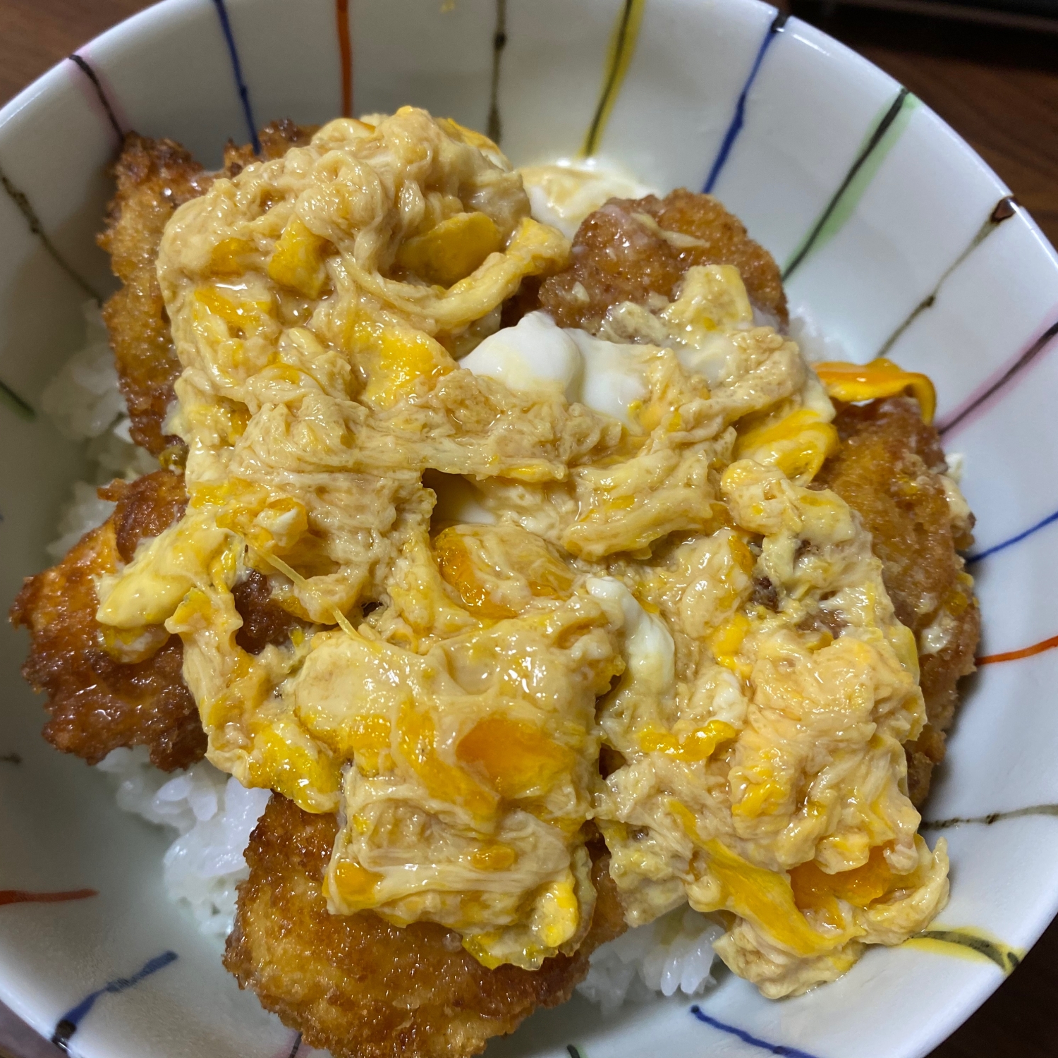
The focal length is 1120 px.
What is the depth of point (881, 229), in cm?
17.9
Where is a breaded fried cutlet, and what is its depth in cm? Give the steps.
Location: (913, 551)
Endpoints: (879, 402), (927, 791)
Apparent span = √((927 - 879)² + (791 - 402)²) = 392 px
Real span ≈ 5.3 cm
Depth = focal length · real span / apparent span = 1120 · 5.3 / 392 = 15.1 cm
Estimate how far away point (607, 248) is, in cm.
16.0
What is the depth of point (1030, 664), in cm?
15.1
